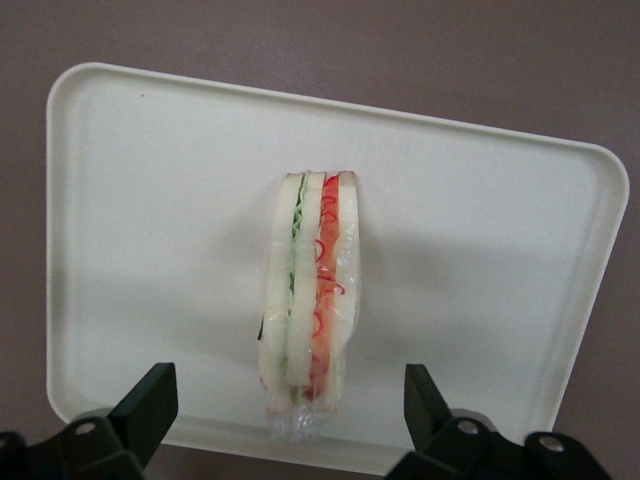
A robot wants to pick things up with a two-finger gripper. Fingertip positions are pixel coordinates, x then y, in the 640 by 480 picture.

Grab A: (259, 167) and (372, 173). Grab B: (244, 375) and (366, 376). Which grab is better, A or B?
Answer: B

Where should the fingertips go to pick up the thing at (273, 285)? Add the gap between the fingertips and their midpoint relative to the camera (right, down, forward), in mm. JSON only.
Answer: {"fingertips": [[246, 300], [378, 302]], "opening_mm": 74, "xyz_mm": [-6, 31, 217]}

